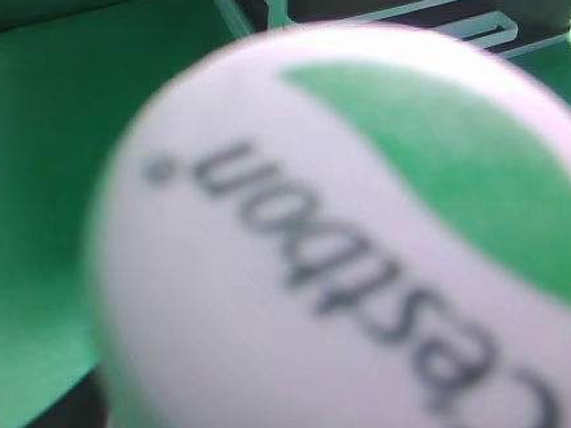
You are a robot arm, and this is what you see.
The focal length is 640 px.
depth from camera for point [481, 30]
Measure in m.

That's 0.593 meters.

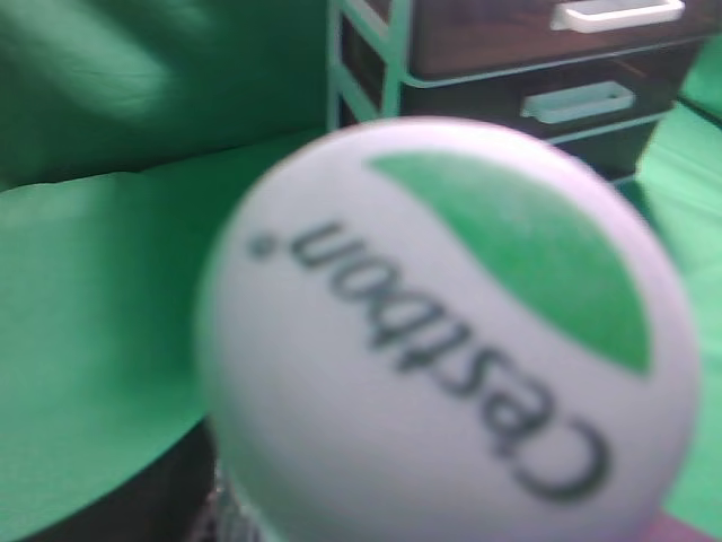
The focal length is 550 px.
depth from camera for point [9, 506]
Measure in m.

That's 0.405 meters.

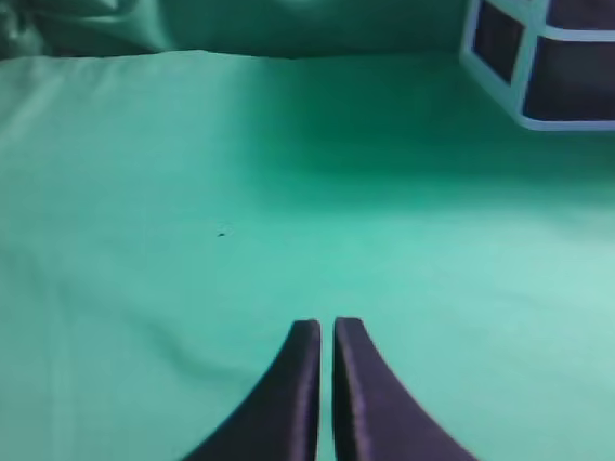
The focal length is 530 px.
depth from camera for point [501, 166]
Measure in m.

That's 0.484 meters.

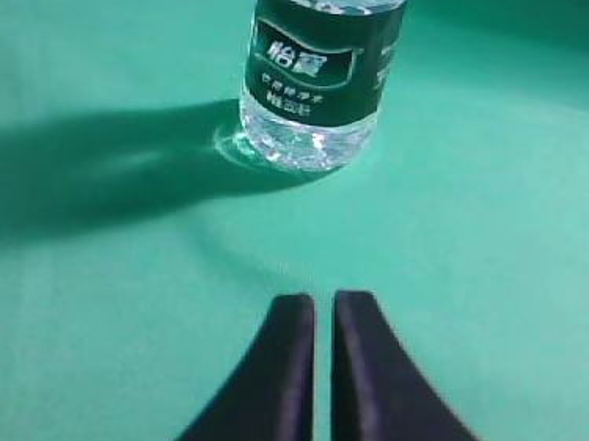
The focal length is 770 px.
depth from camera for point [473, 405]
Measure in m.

That's 0.265 meters.

